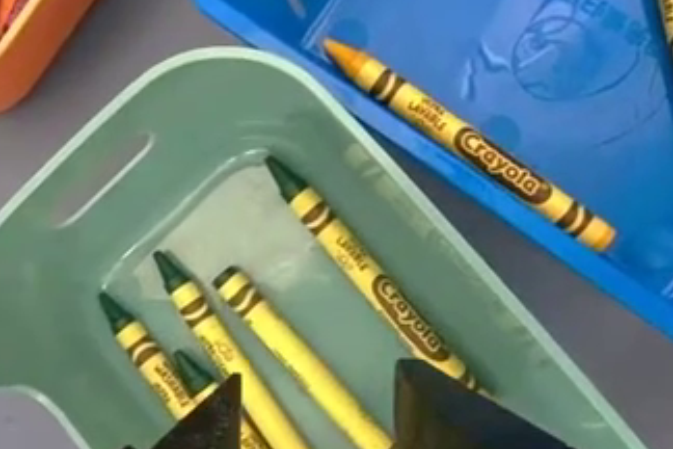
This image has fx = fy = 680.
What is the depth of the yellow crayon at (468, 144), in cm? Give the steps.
Physical size: about 9.2 cm
Edges: (324, 43), (610, 244)
Size in the image = sqrt((610 - 324)^2 + (244 - 43)^2) = 350 px
Distance from the camera = focal length * physical size / size in the image = 680 * 9.2 / 350 = 17.9 cm
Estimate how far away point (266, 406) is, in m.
0.192
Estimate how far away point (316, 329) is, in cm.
19.4
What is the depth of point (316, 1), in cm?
18.5
